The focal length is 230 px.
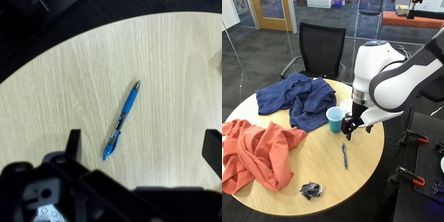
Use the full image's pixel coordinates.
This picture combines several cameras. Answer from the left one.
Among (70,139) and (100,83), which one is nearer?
(70,139)

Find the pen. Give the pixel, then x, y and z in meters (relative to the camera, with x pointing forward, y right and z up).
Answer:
(120, 121), at (0.356, 0.015, -0.017)

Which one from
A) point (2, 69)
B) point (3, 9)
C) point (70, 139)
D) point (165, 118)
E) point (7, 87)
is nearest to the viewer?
point (70, 139)

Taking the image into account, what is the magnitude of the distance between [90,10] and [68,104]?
2.624 ft

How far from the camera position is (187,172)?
1.329 ft

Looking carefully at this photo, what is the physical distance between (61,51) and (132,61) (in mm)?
108

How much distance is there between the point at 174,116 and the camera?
1.248 feet

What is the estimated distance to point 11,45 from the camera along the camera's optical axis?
3.143ft

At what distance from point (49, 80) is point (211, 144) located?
252 millimetres

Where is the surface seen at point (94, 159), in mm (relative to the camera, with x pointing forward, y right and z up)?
(373, -28, -80)

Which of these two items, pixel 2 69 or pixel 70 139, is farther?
pixel 2 69

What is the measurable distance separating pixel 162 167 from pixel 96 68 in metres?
0.203

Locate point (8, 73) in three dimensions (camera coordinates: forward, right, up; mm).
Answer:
(994, -461, 168)

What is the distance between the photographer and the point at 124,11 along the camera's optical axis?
1.045 m

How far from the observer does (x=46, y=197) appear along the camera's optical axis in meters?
0.113

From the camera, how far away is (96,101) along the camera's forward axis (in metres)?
0.353

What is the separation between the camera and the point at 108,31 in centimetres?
33.4

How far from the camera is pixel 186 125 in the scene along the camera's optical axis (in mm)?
388
